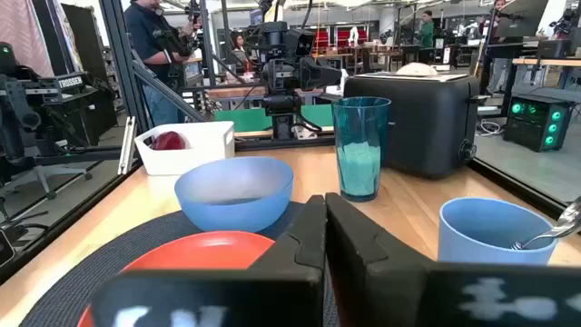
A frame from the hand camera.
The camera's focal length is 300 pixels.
For the hand to aim right at the spoon, up or down according to its camera? Reply in plain English.
Answer:
In this camera frame, the fingers aim at the spoon once they move down.
lateral offset of the cup at (359, 113) from the gripper fingers? In inches, please. Reply in plain English.
Answer:
The left/right displacement of the cup at (359, 113) relative to the tool tip is 3.5 inches to the right.
Which way is the spoon from the fingertips, left or right, and how far? In inches, please. Reply in plain English.
Answer:
The TCP must translate sideways to align with the spoon, by 7.2 inches to the right.
What's the z-distance of the cup at (359, 113) from the camera? In inches, please. Reply in plain English.
Answer:
In camera coordinates, the cup at (359, 113) has a depth of 16.4 inches.
How far ahead of your fingertips is the spoon, counting only the way the gripper faces? In inches, please. Reply in plain English.
Answer:
The along-axis distance from the fingertips to the spoon works out to 3.1 inches.
